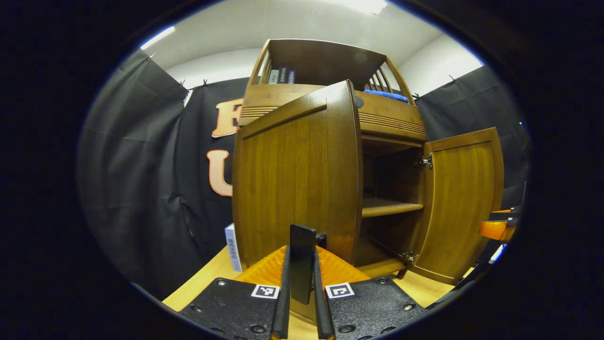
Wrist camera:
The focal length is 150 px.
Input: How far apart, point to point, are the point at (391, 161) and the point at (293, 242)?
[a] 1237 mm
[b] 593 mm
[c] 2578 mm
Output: b
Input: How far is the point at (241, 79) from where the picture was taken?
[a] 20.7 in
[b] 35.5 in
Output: b
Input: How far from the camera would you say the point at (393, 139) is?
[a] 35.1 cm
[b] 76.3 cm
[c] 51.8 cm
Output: a
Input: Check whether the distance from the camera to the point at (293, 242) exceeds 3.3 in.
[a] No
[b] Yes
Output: b
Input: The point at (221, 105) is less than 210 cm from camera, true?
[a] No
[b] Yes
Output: b
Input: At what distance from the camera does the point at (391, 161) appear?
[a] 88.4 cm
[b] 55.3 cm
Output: b
